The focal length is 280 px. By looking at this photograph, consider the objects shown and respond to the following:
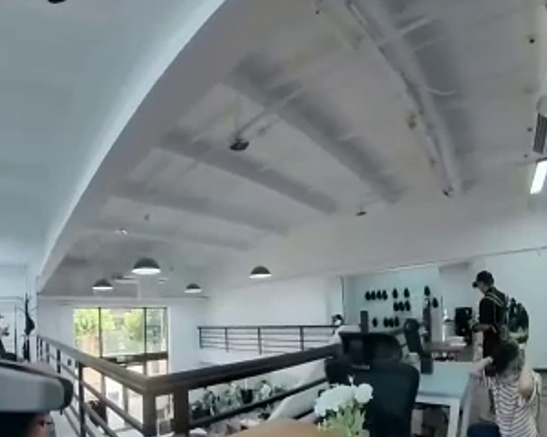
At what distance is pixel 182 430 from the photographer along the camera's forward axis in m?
0.897

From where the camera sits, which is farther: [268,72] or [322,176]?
[322,176]

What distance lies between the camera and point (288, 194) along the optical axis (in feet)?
17.833

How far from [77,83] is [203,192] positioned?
2.997m

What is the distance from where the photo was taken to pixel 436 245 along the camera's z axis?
5687 millimetres

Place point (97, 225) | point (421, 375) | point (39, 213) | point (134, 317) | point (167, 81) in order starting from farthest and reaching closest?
1. point (134, 317)
2. point (97, 225)
3. point (39, 213)
4. point (421, 375)
5. point (167, 81)

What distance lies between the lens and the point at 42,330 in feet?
14.872

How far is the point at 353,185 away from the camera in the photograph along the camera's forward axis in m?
5.645

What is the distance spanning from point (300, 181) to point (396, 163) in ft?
5.440

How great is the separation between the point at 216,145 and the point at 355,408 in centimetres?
344.6

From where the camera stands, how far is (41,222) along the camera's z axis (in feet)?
12.582

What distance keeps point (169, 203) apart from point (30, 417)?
16.642 feet

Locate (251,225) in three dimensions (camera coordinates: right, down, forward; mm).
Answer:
(-479, 154, 6305)

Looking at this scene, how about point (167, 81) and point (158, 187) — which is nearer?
point (167, 81)

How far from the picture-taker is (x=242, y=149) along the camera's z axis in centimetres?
275.0

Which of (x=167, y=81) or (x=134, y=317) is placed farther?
(x=134, y=317)

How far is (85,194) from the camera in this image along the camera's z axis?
64.62 inches

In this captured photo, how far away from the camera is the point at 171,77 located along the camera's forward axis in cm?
101.7

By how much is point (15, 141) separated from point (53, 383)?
414.8 centimetres

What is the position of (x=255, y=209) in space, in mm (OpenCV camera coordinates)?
(-384, -201, 6124)

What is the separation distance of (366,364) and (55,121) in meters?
3.806

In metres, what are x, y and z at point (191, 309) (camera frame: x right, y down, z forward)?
(-2.021, 2.262, 6.465)

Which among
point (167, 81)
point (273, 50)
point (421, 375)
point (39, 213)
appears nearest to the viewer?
point (167, 81)
